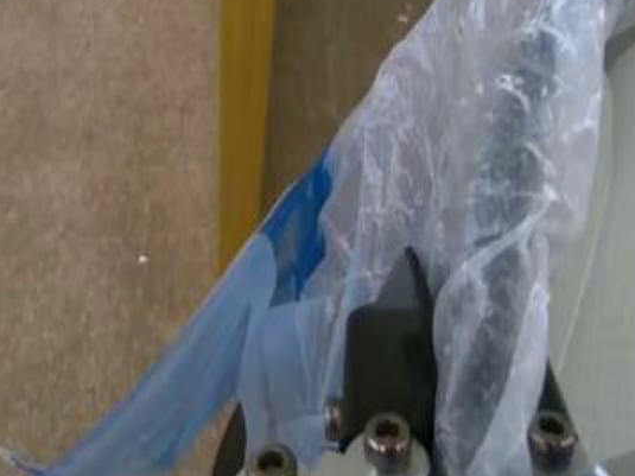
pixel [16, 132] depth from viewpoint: 19.6 inches.
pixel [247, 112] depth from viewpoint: 12.3 inches.
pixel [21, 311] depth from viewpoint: 16.7 inches.
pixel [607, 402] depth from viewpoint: 5.3 inches.
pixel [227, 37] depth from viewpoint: 11.2 inches.
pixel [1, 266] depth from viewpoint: 17.3 inches.
